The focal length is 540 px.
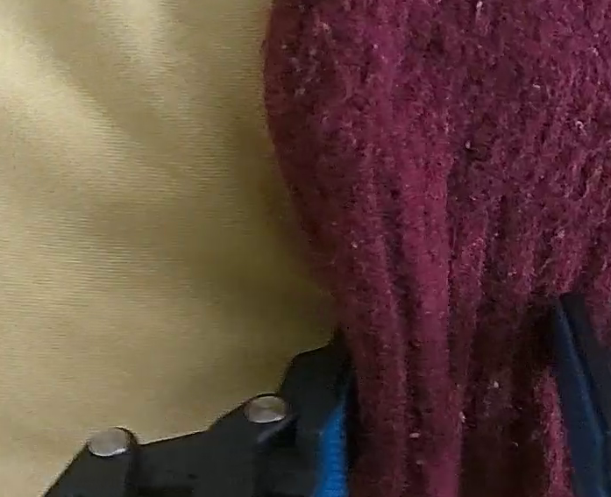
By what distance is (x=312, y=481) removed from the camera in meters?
0.074

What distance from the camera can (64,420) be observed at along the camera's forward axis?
111mm

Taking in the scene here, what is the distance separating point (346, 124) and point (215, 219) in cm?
3.8

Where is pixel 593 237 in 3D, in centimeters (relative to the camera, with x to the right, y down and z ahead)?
(7.1, -0.1, 12.1)

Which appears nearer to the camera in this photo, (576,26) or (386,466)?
(386,466)

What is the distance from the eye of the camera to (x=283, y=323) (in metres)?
0.121

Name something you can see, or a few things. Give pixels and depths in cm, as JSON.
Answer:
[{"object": "dark red knitted sweater", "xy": [591, 33], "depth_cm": 11.7}, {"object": "yellow bedspread", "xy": [21, 16], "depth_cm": 11.1}]

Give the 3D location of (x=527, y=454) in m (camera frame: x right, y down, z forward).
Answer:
(0.051, 0.053, 0.119)

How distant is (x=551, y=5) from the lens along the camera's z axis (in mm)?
116

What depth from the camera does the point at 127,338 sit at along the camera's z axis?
11.5 cm

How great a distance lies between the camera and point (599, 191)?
12.0cm

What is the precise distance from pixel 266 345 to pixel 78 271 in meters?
0.045

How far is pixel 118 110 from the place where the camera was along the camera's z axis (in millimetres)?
115

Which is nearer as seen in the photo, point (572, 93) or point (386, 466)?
point (386, 466)

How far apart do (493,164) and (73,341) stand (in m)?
0.104

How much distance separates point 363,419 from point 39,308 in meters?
0.074

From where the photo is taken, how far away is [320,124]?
4.00 inches

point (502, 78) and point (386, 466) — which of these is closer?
point (386, 466)
